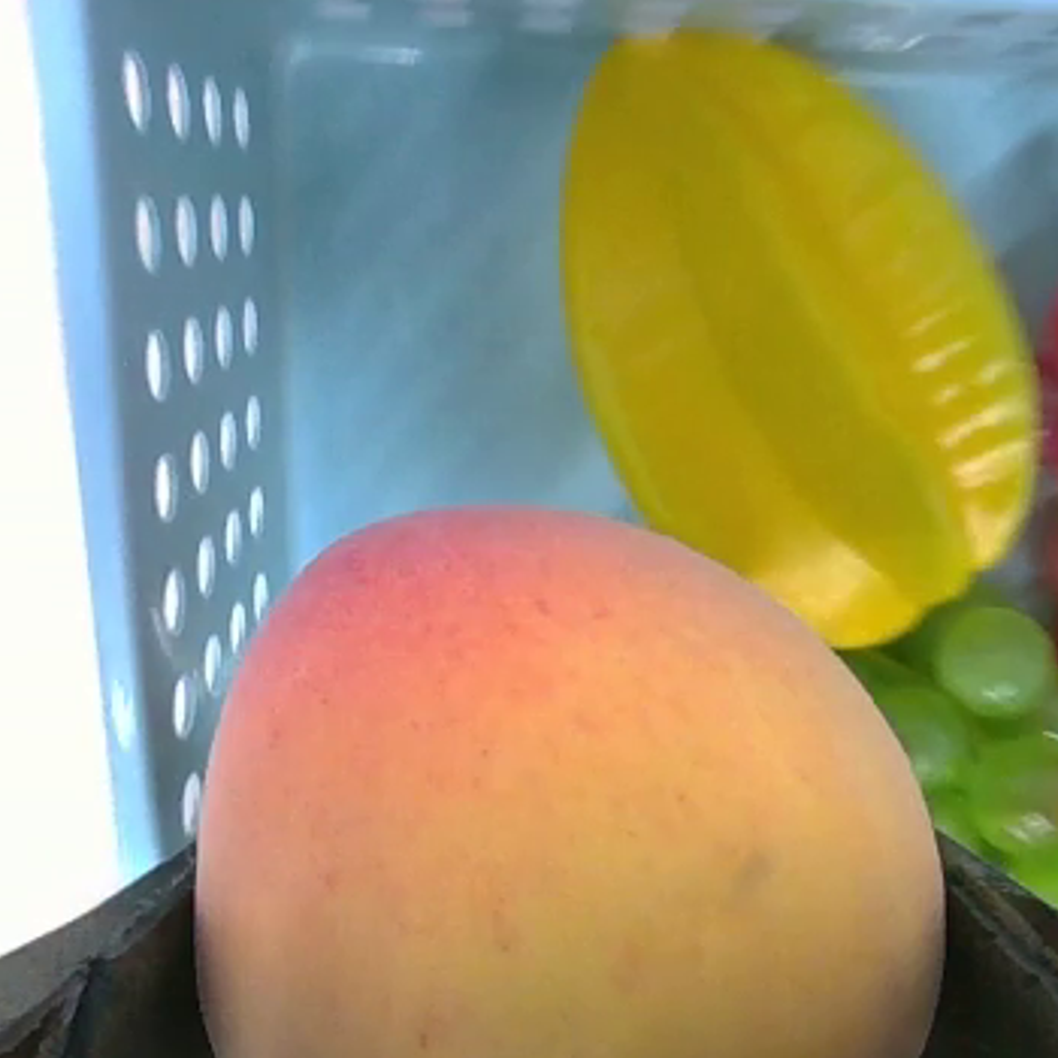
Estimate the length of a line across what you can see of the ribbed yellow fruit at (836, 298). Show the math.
True size ≈ 6.0 cm
Opposite edges: (596, 419), (969, 232)
Size in the image = √((969 − 596)² + (419 − 232)²) = 417 px
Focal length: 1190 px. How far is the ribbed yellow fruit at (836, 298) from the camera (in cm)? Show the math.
Depth = focal length × true size / size in the image = 1190 × 6.0 / 417 = 17.1 cm
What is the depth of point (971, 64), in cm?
18.4
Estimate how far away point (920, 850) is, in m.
0.109
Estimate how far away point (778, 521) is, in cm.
17.2
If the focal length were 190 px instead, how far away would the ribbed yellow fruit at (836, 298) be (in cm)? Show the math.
Depth = focal length × true size / size in the image = 190 × 6.0 / 417 = 2.7 cm
